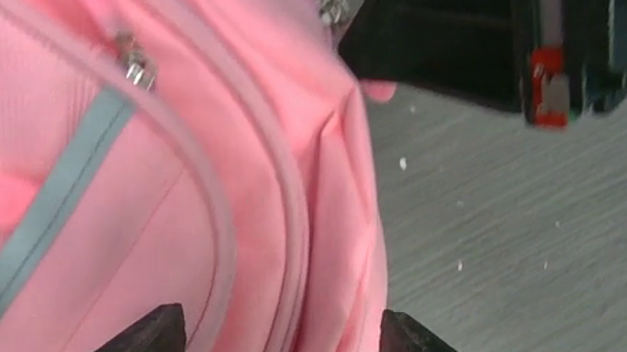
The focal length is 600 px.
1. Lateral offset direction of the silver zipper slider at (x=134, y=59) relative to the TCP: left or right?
left
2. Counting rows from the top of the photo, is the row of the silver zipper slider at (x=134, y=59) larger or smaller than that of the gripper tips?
smaller
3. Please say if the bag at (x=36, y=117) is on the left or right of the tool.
left
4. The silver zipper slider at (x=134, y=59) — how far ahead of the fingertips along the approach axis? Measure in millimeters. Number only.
66
